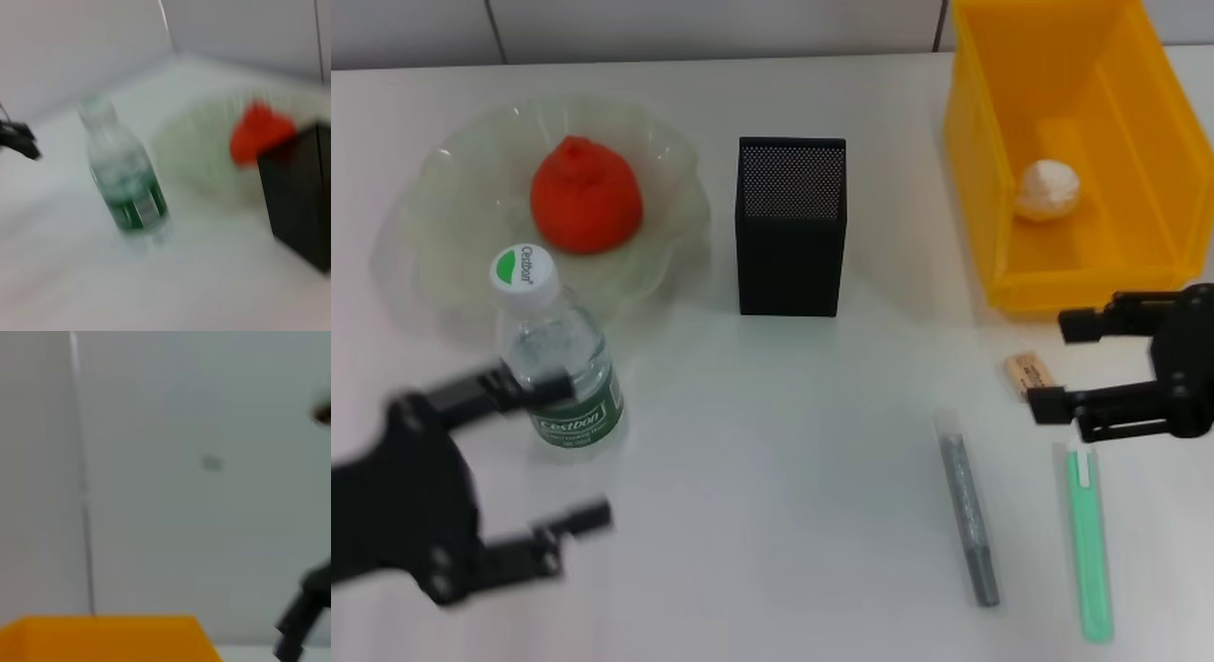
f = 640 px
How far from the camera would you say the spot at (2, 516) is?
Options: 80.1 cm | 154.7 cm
80.1 cm
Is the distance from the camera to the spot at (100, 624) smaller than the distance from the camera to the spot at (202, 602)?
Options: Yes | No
Yes
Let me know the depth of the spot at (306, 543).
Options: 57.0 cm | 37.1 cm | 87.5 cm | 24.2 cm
87.5 cm
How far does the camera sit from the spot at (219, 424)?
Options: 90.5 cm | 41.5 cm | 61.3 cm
90.5 cm
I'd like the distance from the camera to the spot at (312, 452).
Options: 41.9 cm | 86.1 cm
86.1 cm
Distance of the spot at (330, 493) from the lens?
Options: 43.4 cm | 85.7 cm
85.7 cm
